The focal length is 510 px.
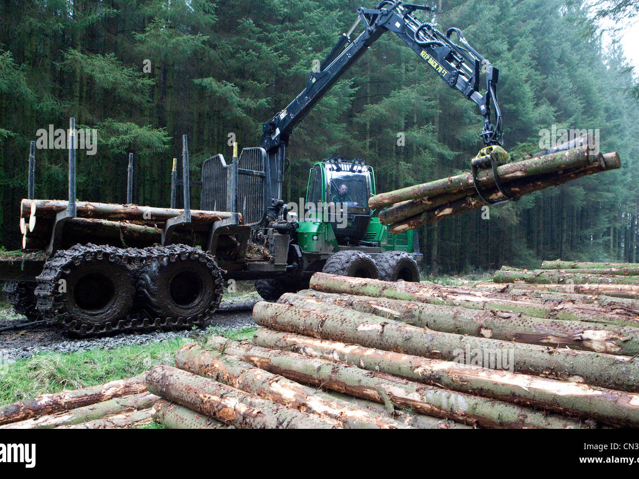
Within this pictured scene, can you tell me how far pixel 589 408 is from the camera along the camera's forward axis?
2971mm

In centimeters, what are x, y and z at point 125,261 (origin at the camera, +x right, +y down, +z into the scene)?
(-290, 33, 762)

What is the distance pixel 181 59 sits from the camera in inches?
580

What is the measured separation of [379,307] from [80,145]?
401 inches

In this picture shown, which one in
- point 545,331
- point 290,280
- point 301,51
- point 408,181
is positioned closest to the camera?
point 545,331

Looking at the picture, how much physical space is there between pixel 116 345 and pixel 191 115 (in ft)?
33.7

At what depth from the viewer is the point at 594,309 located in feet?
14.9

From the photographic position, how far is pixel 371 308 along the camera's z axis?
487cm

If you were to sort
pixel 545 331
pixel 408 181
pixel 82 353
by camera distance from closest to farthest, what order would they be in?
pixel 545 331
pixel 82 353
pixel 408 181

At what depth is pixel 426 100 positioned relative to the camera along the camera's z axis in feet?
71.9

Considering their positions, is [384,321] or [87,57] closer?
[384,321]

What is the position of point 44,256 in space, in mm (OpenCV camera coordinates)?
(-4073, 247, 7546)

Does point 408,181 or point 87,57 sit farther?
point 408,181

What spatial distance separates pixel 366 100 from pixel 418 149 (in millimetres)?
3040

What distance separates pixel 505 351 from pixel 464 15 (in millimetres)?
22980

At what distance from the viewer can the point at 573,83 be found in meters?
32.0

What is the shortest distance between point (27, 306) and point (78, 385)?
4569 mm

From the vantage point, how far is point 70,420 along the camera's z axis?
3.95 metres

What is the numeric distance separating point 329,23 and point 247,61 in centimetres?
364

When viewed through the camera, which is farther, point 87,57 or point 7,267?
point 87,57

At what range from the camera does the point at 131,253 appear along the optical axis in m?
7.73

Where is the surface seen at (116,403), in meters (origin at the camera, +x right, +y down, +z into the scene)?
(-1.70, 1.37, 4.26)
